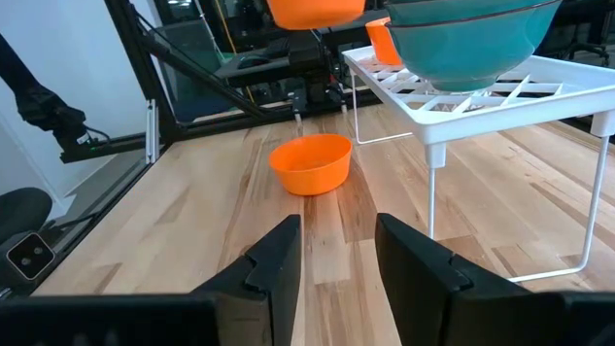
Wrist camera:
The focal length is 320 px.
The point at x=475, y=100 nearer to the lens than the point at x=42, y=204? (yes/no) yes
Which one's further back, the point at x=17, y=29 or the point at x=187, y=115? the point at x=17, y=29
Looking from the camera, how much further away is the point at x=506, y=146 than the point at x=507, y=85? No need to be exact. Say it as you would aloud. twenty-two centimetres
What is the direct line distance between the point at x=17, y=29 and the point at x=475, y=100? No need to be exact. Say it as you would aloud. three hundred ten centimetres
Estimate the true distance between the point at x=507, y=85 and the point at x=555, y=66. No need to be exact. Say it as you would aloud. four centimetres
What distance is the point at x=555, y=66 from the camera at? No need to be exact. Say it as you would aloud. twenty-four centimetres
